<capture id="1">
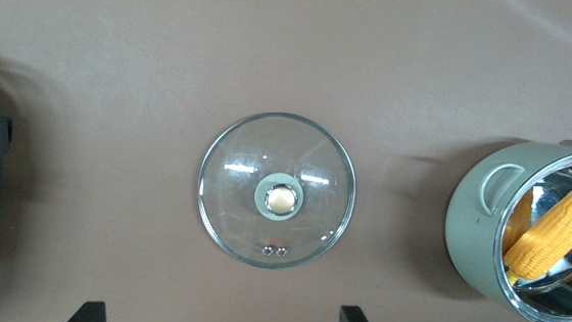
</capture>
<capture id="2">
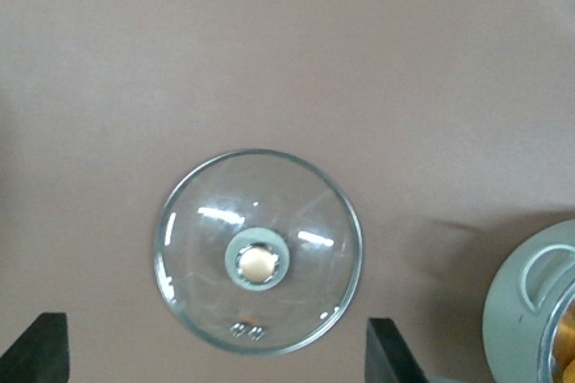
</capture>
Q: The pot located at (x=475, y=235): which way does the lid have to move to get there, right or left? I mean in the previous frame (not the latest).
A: right
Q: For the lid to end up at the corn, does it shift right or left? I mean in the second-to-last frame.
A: right
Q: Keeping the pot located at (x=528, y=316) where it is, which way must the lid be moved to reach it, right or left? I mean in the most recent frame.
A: right
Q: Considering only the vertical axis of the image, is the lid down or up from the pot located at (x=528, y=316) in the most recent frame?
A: up
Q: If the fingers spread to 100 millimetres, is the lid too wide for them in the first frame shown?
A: yes
